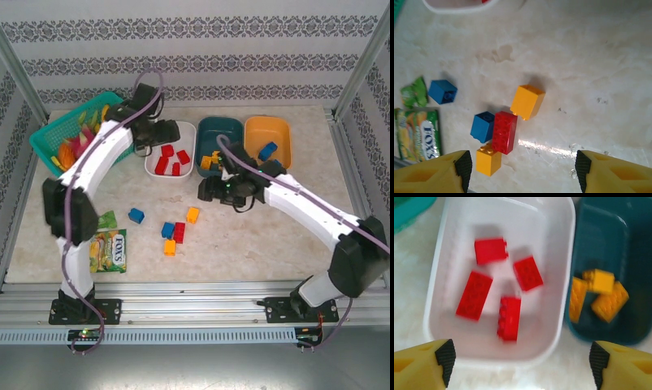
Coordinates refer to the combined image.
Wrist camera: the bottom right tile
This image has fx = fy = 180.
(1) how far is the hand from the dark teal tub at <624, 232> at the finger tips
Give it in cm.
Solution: 34.3 centimetres.
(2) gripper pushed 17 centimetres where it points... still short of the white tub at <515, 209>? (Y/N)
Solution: Y.
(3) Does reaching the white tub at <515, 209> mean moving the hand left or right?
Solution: Left.
